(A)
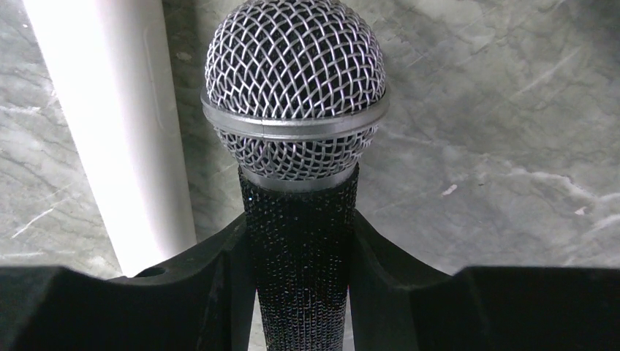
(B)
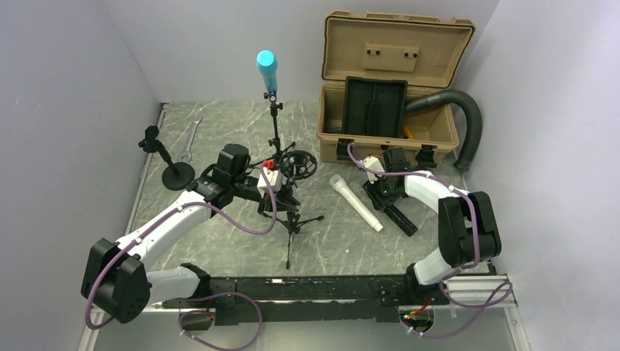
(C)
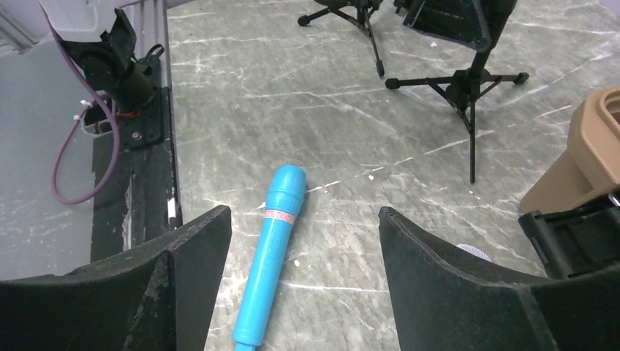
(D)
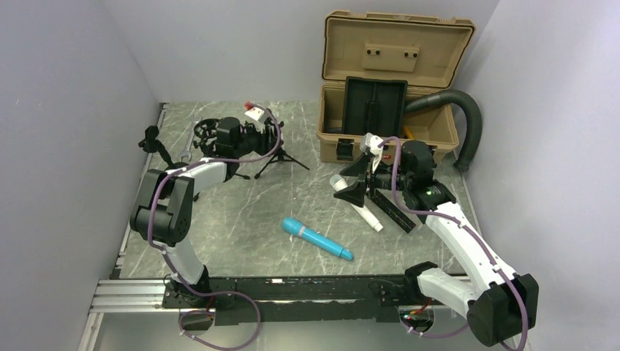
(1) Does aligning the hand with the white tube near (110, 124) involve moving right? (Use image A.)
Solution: no
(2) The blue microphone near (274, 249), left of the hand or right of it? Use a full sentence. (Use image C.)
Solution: For alignment with the blue microphone near (274, 249), the direction of travel is left.
